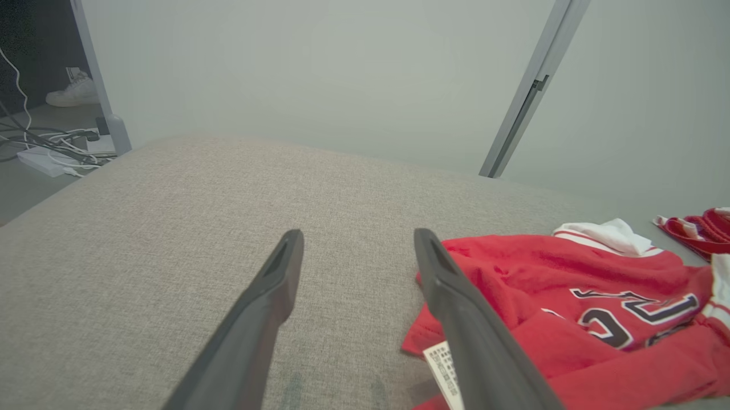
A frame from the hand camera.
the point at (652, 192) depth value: 756 mm
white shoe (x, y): (74, 94)
